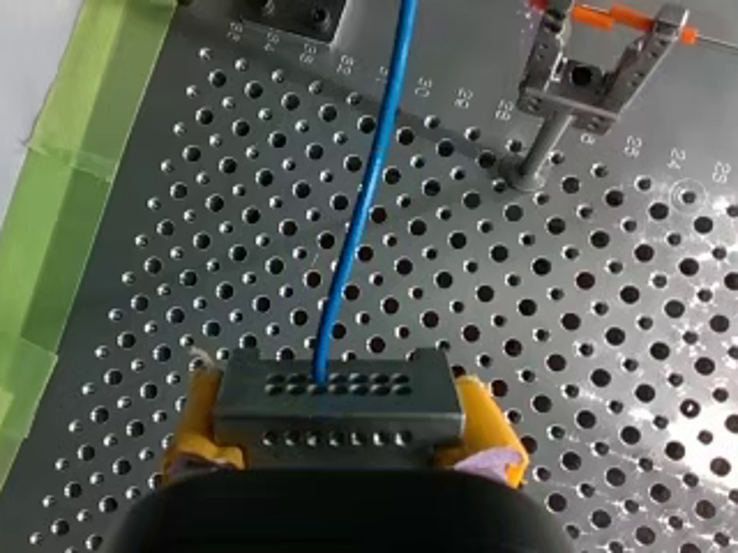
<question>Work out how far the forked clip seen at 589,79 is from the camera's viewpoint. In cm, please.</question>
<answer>21.5 cm</answer>
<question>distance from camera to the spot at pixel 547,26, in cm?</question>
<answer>18.3 cm</answer>
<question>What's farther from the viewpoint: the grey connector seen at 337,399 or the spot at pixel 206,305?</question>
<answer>the spot at pixel 206,305</answer>
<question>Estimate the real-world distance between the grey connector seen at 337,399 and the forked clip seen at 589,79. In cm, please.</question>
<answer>14.3 cm</answer>
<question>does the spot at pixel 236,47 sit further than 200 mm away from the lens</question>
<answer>yes</answer>
